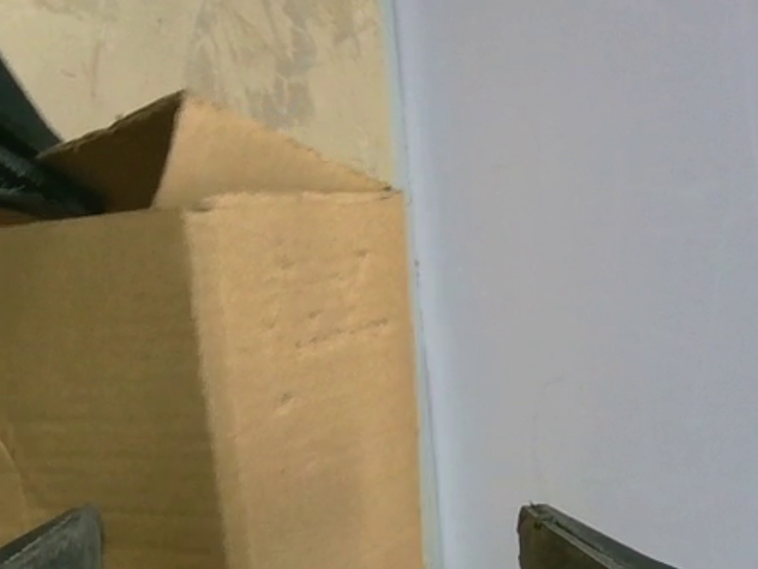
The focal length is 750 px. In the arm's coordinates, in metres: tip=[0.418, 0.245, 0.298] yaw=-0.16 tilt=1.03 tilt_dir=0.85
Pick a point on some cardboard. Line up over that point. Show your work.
Cardboard: pixel (177, 383)
Going straight down, the gripper lands at: (278, 488)
Offset right in the picture ~ -0.025 m
Offset up in the picture ~ 0.022 m
Picture right, in the arm's axes = (cos(yaw), sin(yaw)) = (cos(-0.16), sin(-0.16)) = (0.987, -0.159)
Picture up, in the arm's axes = (-sin(yaw), cos(yaw)) = (0.159, 0.987)
Move = offset right * picture right + offset up * picture up = -0.025 * (0.987, -0.159) + 0.022 * (0.159, 0.987) = (-0.021, 0.026) m
New position = tip + move = (0.418, 0.245) + (-0.021, 0.026) = (0.397, 0.271) m
Length of the move = sqrt((-0.021)**2 + 0.026**2) = 0.033 m
Lined up to begin with (within 0.02 m)? 0.033 >= 0.02, so no
